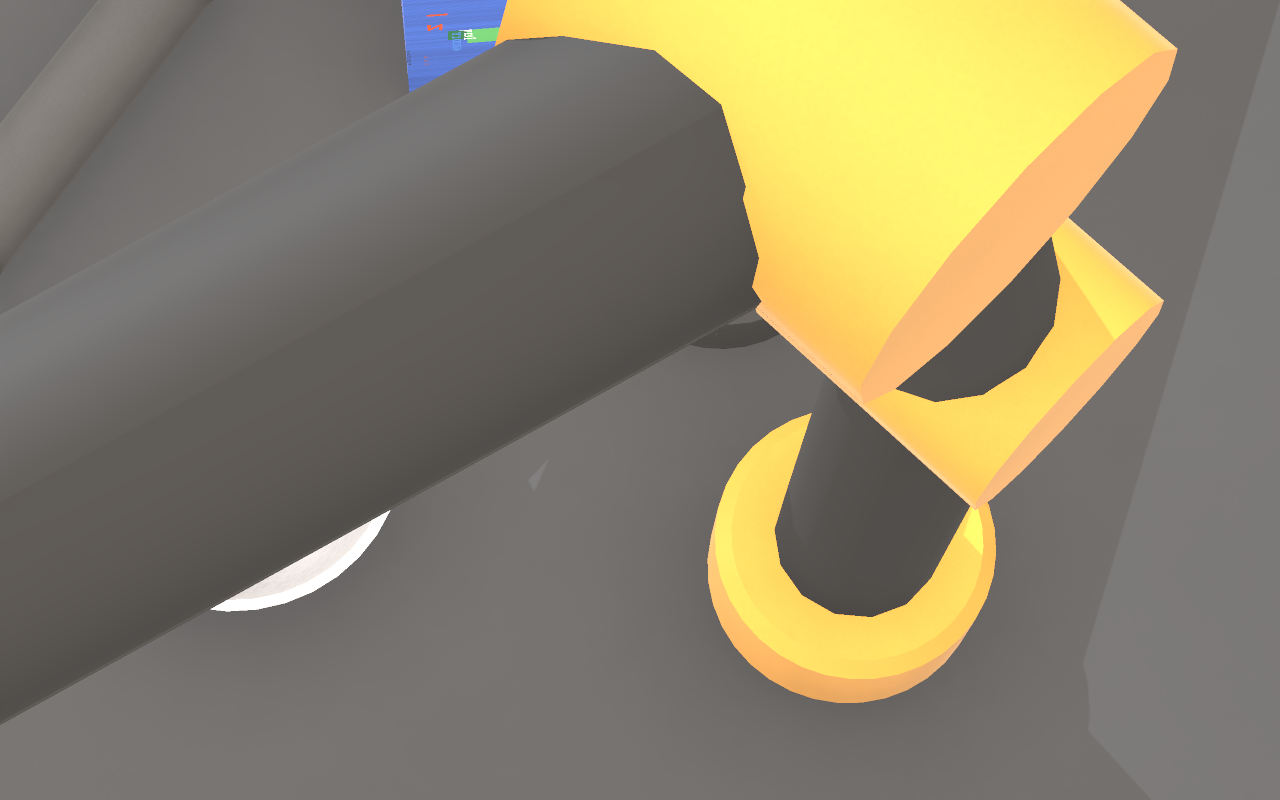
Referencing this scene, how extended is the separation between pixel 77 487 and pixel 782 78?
92 mm

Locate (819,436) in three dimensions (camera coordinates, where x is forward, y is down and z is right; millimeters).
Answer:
(615, 8, 40)

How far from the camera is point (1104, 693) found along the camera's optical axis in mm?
734

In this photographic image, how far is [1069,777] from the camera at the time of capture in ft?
2.383

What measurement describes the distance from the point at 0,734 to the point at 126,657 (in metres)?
0.038

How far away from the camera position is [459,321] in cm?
31.1

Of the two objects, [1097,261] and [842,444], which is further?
[842,444]

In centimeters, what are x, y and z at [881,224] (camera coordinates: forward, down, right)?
(30.5, -2.0, 2.7)

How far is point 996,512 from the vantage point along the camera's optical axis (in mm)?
750

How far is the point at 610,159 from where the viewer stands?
0.311 m

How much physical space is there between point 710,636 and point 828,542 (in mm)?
88

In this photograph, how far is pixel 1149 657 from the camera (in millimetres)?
738

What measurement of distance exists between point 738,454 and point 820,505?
0.112 m

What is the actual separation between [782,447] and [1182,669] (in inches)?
4.97

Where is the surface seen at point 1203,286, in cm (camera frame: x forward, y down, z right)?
(77.5, -3.2, 16.0)

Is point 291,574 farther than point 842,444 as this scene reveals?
Yes

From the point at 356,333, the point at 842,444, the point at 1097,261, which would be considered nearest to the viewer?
the point at 356,333

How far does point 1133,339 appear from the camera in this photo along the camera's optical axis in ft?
1.815

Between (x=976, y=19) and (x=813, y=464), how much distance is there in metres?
0.328

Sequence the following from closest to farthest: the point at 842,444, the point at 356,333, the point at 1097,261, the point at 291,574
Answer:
the point at 356,333 < the point at 1097,261 < the point at 842,444 < the point at 291,574

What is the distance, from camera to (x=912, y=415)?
538mm

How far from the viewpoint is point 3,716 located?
32.2 cm
